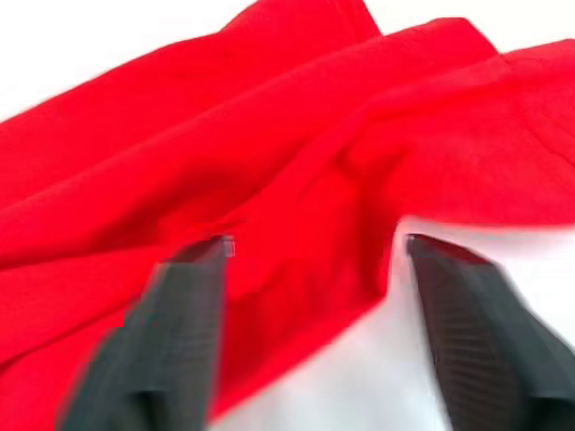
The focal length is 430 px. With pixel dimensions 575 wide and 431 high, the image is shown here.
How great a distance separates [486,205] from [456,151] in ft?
0.050

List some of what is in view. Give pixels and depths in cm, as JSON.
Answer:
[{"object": "t-shirt", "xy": [276, 195], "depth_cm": 11.4}]

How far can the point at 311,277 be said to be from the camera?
0.111 meters

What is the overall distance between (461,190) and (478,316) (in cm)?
4.2

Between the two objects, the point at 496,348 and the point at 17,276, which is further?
the point at 17,276

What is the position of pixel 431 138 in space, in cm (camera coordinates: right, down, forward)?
(3.7, -2.0, 10.7)

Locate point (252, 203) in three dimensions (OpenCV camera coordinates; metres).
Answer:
(-0.009, -0.003, 0.116)

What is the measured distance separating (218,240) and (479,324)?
0.057 meters

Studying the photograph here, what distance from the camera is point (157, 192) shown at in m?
0.117

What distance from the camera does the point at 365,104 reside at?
0.111 meters

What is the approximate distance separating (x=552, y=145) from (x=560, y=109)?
0.038ft

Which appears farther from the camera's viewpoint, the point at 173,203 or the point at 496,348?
the point at 173,203

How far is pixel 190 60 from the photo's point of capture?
5.38 inches

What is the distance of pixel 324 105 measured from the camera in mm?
115

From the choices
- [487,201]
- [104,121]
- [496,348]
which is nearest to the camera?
[496,348]

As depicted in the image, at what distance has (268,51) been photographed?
0.436 ft

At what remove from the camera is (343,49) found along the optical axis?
120mm

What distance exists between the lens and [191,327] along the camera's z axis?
0.072 m
